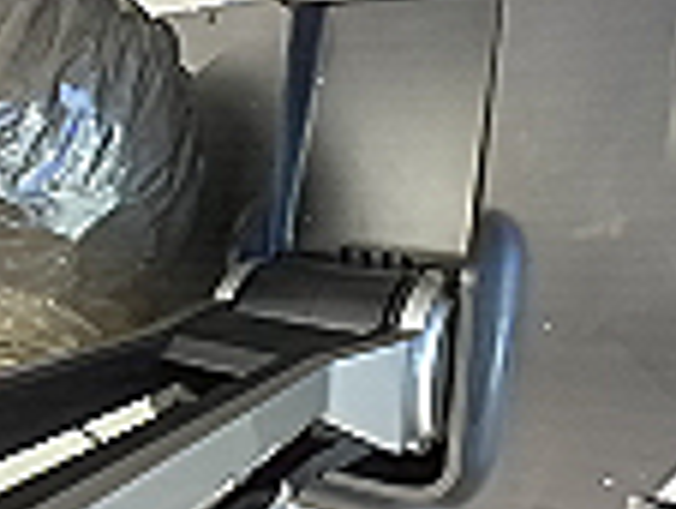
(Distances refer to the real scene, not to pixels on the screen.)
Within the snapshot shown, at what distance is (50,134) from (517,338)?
33.1 centimetres

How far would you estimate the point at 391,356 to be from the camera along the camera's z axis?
0.329 meters

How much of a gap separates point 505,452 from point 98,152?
342 mm

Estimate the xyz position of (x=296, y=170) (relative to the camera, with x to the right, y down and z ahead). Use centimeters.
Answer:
(-3.9, -8.0, 52.6)

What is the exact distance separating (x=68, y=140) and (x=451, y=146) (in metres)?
0.286

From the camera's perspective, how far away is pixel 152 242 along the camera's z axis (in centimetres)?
40.5

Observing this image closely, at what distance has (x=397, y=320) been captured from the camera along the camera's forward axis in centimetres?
35.1

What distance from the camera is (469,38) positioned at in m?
0.468

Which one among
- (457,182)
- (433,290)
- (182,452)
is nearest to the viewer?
(182,452)

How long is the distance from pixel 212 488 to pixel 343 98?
39.5 cm

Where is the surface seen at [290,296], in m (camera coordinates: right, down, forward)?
(-0.033, 0.030, 0.390)

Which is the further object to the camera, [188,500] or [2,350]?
[2,350]

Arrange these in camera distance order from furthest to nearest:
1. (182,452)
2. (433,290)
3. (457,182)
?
(457,182)
(433,290)
(182,452)

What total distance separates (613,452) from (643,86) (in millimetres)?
257

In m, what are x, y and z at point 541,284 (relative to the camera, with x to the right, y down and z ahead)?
(0.149, 0.022, 0.384)

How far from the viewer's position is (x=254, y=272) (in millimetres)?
418

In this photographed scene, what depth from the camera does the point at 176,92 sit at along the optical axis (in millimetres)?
395

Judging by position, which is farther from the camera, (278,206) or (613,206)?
(278,206)

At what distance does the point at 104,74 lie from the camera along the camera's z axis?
0.349m

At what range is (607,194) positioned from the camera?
0.371 metres

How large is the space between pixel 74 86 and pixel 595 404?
39.4 cm

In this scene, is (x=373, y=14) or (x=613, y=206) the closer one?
(x=613, y=206)

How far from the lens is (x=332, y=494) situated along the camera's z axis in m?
0.440
